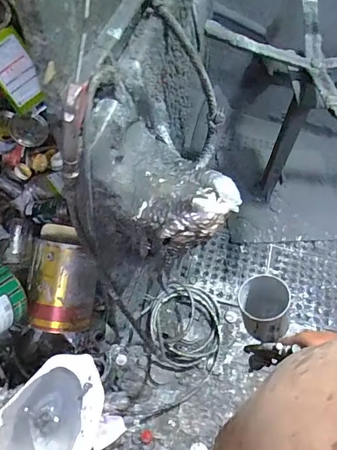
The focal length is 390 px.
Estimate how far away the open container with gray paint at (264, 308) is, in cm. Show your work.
Edges: (264, 274), (264, 342)
Physical size ≈ 10.9 cm
Apparent size = 342 - 274 = 68 px
Distance from the camera = focal length × physical size / apparent size = 390 × 10.9 / 68 = 62.5 cm
